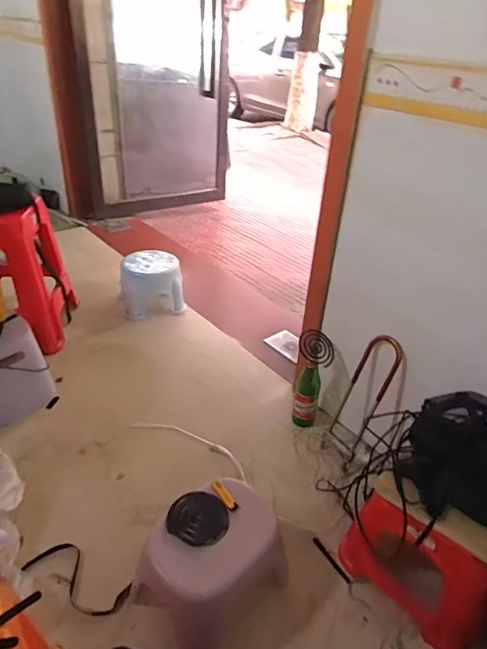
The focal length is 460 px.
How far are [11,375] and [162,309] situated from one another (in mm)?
702

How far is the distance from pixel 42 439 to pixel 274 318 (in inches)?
45.60

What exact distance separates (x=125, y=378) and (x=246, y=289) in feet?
2.995

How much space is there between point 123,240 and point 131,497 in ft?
6.142

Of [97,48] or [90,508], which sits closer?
[90,508]

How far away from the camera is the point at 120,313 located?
200.0 centimetres

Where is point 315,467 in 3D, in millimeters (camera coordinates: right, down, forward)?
(205, 412, 1321)

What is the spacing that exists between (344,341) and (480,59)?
2.385 ft

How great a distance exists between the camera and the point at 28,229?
5.292ft

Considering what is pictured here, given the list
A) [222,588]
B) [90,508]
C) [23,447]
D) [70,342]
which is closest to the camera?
[222,588]

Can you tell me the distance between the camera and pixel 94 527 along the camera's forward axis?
1.147m

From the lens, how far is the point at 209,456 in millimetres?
1341

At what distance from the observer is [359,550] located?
112.5 cm

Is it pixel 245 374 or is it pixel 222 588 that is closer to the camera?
pixel 222 588

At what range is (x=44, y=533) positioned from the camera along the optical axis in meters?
1.131

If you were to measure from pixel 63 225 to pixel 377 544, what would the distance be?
236.3 centimetres

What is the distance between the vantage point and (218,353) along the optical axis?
178.0cm

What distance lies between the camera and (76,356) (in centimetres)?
173.0

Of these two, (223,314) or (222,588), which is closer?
(222,588)

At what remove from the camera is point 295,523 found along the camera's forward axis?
47.29 inches

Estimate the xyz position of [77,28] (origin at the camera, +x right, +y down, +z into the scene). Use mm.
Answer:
(-852, -1517, 2361)

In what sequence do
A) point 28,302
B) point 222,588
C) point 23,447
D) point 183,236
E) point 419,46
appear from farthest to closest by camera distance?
point 183,236
point 28,302
point 23,447
point 419,46
point 222,588

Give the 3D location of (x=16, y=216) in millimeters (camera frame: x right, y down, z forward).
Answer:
(-781, -370, 1581)
